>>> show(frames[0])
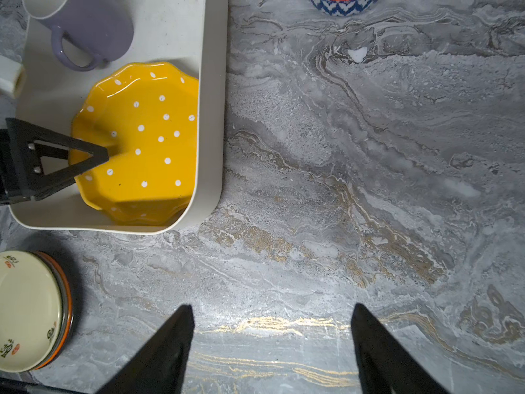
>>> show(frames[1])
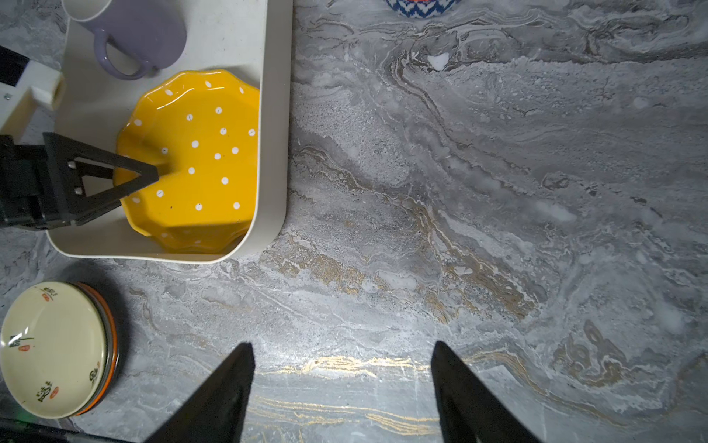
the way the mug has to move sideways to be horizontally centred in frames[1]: right.
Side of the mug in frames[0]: left.
